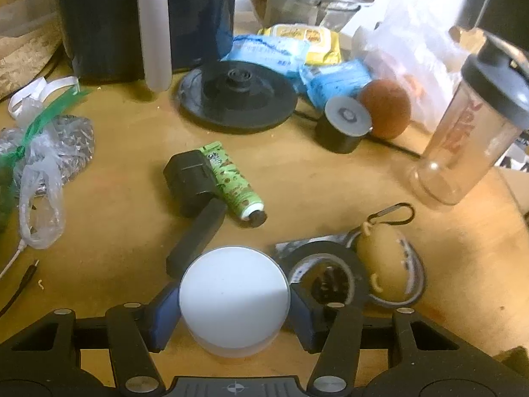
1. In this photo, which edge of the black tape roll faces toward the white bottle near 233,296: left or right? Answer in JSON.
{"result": "left"}
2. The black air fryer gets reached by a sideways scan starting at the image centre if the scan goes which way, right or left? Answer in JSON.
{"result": "left"}
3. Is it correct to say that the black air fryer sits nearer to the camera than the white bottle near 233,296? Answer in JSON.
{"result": "no"}
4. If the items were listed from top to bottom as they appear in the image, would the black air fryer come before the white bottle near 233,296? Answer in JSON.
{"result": "yes"}
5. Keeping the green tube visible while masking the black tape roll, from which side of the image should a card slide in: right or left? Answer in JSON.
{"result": "right"}
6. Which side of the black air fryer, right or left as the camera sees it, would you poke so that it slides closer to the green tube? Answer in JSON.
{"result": "left"}
